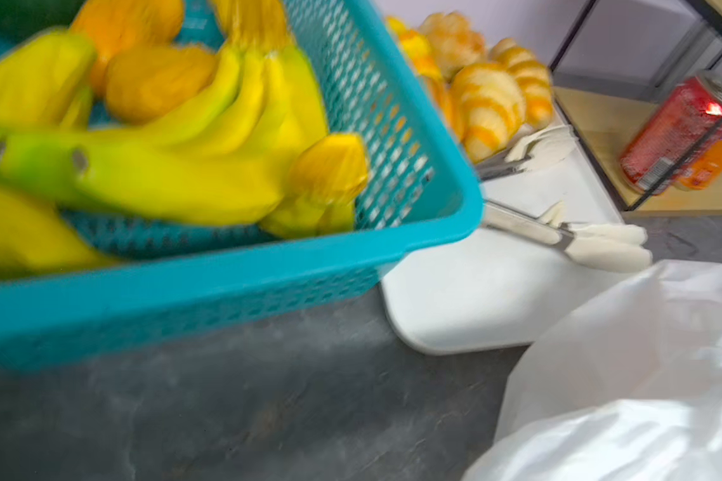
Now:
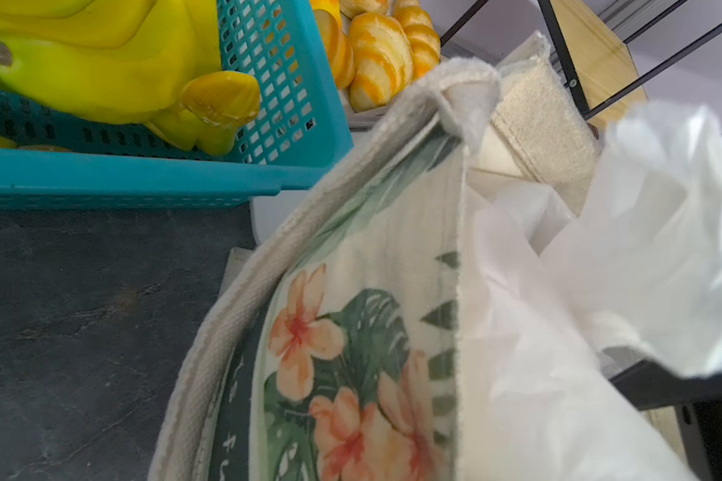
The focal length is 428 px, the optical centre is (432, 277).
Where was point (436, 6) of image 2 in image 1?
[537, 38]
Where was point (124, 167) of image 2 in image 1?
[228, 262]
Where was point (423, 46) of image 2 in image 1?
[531, 80]
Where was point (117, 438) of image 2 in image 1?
out of view
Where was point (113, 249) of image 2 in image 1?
[251, 363]
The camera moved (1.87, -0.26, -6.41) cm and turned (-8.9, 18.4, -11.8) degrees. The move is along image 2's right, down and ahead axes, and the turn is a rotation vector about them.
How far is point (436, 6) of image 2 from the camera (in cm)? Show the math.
Same point in image 1: (537, 38)
Lens distortion: small, but non-square pixels can throw off triangulation
Estimated depth ≈ 64.5 cm
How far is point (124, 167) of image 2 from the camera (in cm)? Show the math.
Same point in image 1: (228, 262)
Lens distortion: small, but non-square pixels can throw off triangulation
Estimated depth ≈ 18.9 cm
